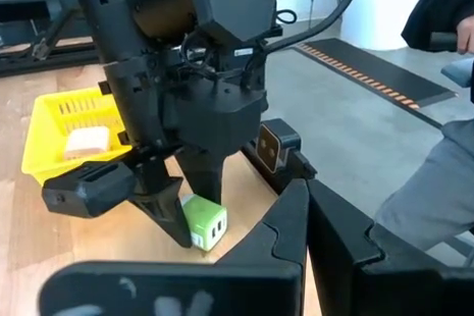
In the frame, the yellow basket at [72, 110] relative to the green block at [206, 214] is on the left.
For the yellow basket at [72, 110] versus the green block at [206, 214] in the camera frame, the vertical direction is up.
